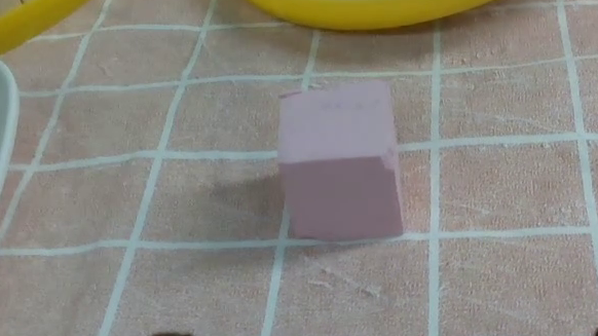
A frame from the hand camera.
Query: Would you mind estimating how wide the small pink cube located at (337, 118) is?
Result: ~0.035 metres
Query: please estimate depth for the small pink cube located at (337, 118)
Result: ~0.279 metres
